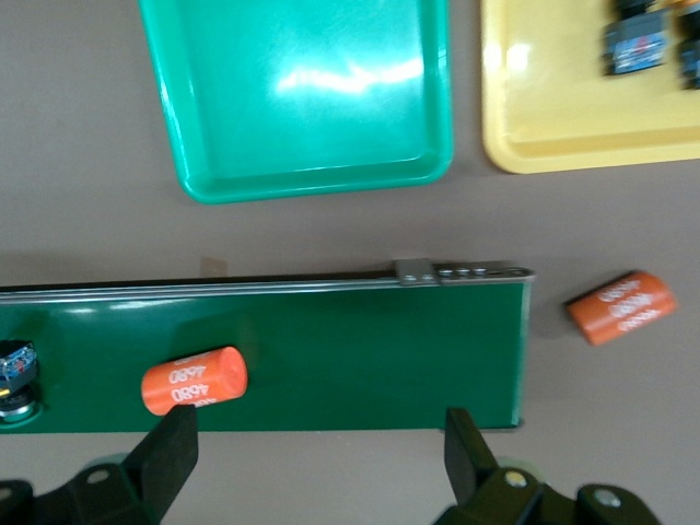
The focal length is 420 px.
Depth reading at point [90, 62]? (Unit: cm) 38.5 cm.
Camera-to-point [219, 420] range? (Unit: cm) 42.0 cm.
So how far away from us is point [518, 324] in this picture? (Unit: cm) 37.5 cm.
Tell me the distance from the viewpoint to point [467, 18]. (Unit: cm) 35.4 cm.
